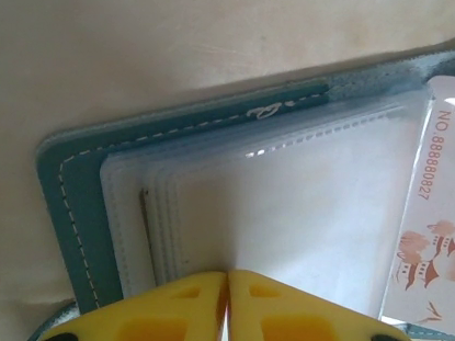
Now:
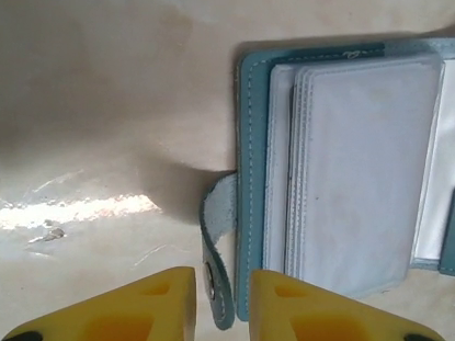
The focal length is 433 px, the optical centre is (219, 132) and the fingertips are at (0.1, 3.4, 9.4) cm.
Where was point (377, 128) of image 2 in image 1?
[310, 225]
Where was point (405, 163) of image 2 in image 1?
[360, 255]
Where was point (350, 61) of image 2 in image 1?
[259, 128]
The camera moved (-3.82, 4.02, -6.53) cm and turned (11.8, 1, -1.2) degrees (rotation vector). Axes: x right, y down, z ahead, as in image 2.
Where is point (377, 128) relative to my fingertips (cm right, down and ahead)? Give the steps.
Same point in image 1: (310, 225)
Lens distortion: small
With the camera's turn undone = (310, 225) rotated by (-11.8, -1, 1.2) degrees = (305, 326)
Parallax in y = 326 - 128 = 198 px
Pixels from centre = 326 - 132 = 194 px
Depth = (focal length × move down - pixels from centre × move ahead) / parallax = (433 × 4.02 - 194 × (-6.53)) / 198 = (1740.66 - (-1266.82)) / 198 = 3007.48 / 198 = 15.2 cm
Right of the camera = (x - centre x) × depth / focal length = (377 - 219) × 15.2 / 433 = 5.5 cm
Down from the camera = (y - centre y) × depth / focal length = (128 - 132) × 15.2 / 433 = -0.1 cm
Offset = (right, down, depth) - fingertips = (5.5, -0.1, 15.2) - (0.1, 3.4, 9.4) = (5.4, -3.5, 5.8) cm
Between the fingers? no
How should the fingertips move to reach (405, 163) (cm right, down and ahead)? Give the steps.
Same point in image 1: (360, 255)
Lens distortion: small
With the camera's turn undone = (360, 255) rotated by (-11.8, -1, 1.2) degrees = (360, 361)
Parallax in y = 361 - 163 = 198 px
Pixels from centre = 361 - 132 = 229 px
Depth = (focal length × move down - pixels from centre × move ahead) / parallax = (433 × 4.02 - 229 × (-6.53)) / 198 = (1740.66 - (-1495.37)) / 198 = 3236.03 / 198 = 16.3 cm
Right of the camera = (x - centre x) × depth / focal length = (405 - 219) × 16.3 / 433 = 7.0 cm
Down from the camera = (y - centre y) × depth / focal length = (163 - 132) × 16.3 / 433 = 1.2 cm
Offset = (right, down, depth) - fingertips = (7.0, 1.2, 16.3) - (0.1, 3.4, 9.4) = (6.9, -2.2, 6.9) cm
Between the fingers? no
